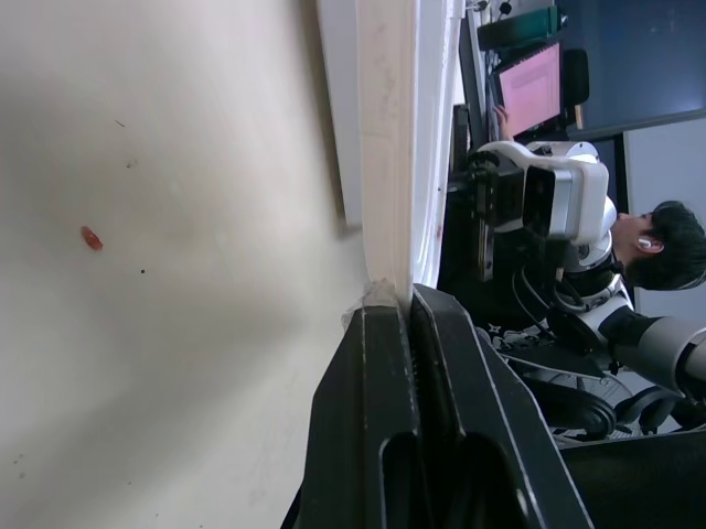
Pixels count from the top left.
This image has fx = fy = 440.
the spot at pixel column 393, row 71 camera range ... 7 centimeters
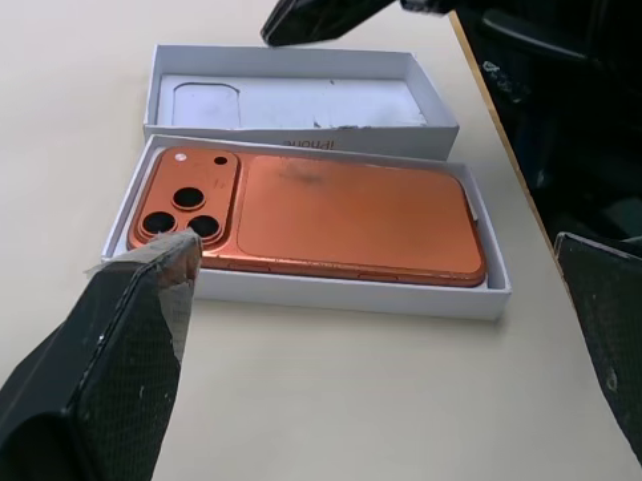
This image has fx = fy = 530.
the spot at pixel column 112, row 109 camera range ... 31 centimeters
